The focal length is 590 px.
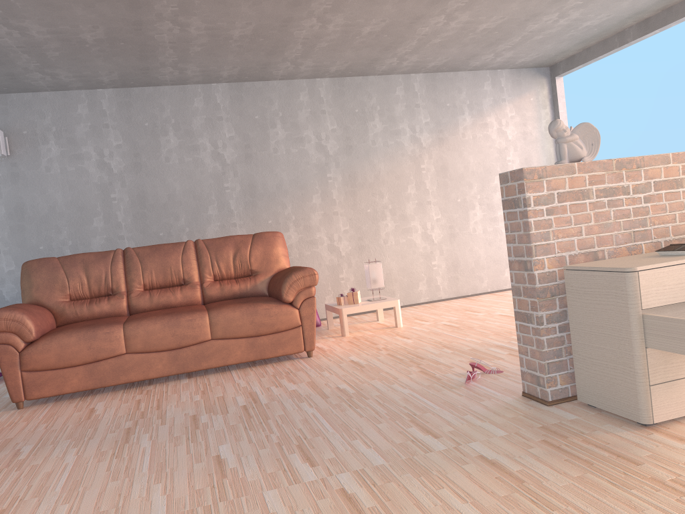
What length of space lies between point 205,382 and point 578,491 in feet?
8.74

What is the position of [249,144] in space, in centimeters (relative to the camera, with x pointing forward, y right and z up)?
(589, -93, 112)

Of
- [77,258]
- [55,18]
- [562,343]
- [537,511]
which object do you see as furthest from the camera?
[77,258]

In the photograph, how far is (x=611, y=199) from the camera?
271cm

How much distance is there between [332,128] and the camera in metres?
6.13

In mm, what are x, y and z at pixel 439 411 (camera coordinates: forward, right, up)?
(2739, 446, -712)

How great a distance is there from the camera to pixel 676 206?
2.81m

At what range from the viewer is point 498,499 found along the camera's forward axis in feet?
5.98

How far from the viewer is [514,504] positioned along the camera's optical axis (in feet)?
5.83

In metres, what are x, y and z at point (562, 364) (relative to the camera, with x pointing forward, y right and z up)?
(2.65, 0.98, -0.48)

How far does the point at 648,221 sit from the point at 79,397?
3548mm

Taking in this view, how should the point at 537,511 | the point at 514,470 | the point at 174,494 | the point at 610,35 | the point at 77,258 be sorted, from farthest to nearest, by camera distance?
the point at 610,35
the point at 77,258
the point at 174,494
the point at 514,470
the point at 537,511

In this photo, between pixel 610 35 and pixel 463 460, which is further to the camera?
pixel 610 35

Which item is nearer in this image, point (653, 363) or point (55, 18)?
point (653, 363)

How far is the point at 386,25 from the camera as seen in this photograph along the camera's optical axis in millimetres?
4743

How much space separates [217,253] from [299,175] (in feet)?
5.14

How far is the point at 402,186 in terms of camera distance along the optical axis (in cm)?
634

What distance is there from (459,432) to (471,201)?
443 centimetres

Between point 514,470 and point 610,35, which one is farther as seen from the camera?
point 610,35

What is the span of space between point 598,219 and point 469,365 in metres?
1.22

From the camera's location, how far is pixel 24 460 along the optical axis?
276 cm

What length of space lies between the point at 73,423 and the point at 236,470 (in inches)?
57.8

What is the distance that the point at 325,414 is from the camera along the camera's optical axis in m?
2.90
